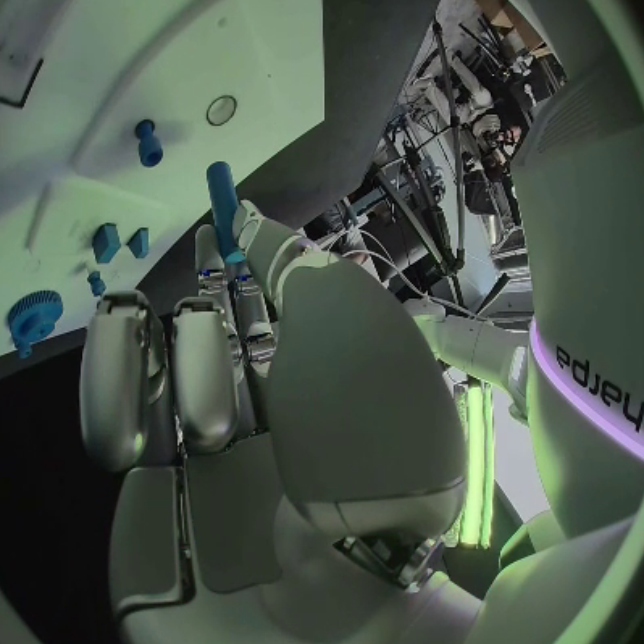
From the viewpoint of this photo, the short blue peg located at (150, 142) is 7 cm away.
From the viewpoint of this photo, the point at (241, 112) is 12 cm away.
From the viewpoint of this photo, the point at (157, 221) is 16 cm away.
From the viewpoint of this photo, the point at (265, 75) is 10 cm away.
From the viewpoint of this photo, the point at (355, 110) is 22 cm away.
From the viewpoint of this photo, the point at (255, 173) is 22 cm away.
